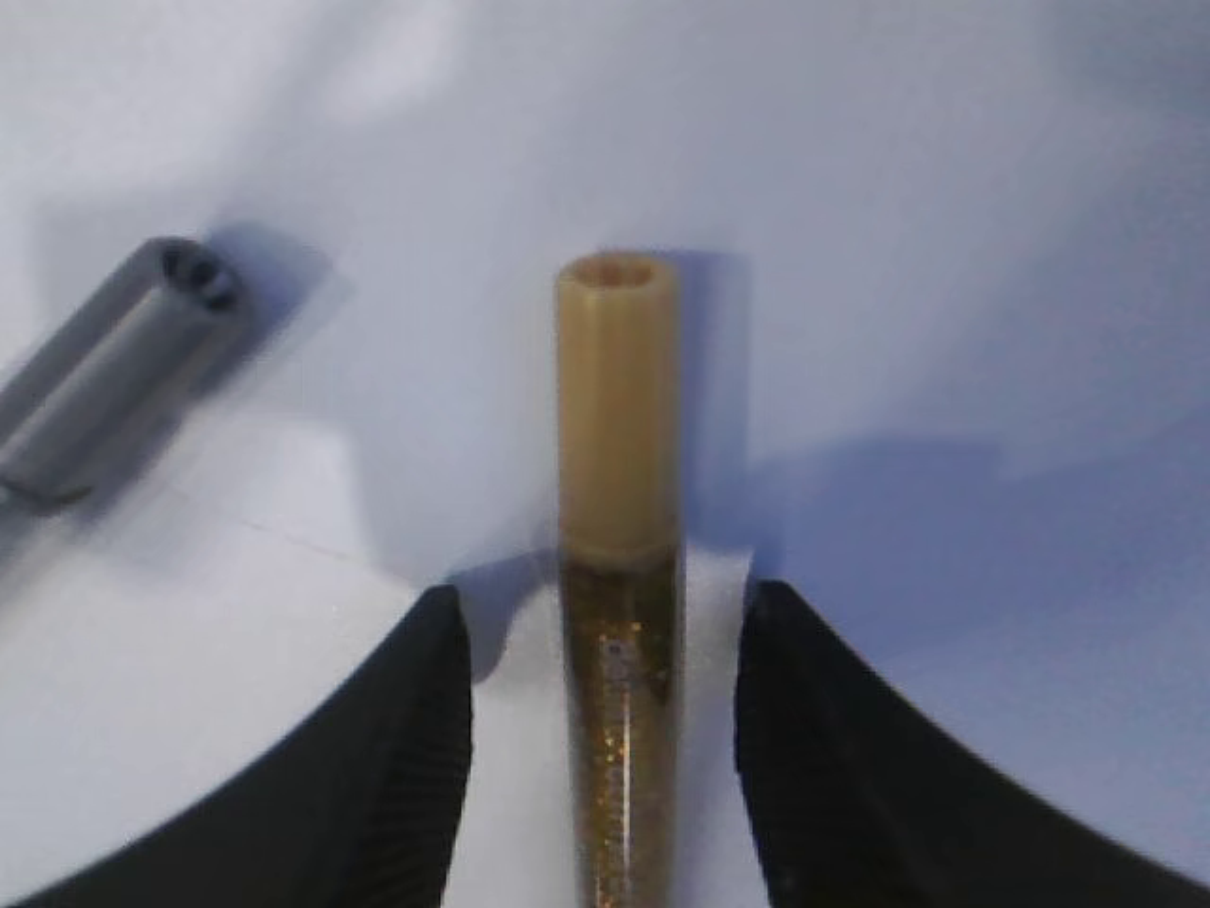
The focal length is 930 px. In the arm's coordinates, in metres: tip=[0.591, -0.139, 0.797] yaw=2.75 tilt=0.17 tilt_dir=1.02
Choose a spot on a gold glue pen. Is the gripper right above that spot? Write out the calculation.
Gold glue pen: at (619, 326)
Spot straight below the gripper: (599, 613)
Offset right in the image ≈ 0.002 m
Offset up in the image ≈ 0.046 m
Image right, in the arm's axes = (cos(yaw), sin(yaw)) = (cos(2.75), sin(2.75)) = (-0.924, 0.382)
Image up, in the arm's axes = (-sin(yaw), cos(yaw)) = (-0.382, -0.924)
Move = offset right · image right + offset up · image up = 0.002 · (-0.924, 0.382) + 0.046 · (-0.382, -0.924) = (-0.019, -0.042) m
New position = tip + move = (0.591, -0.139) + (-0.019, -0.042) = (0.572, -0.181) m
Length of the move = √((-0.019)² + (-0.042)²) = 0.046 m
Lined up (within 0.02 m)? 0.046 ≥ 0.02, so no
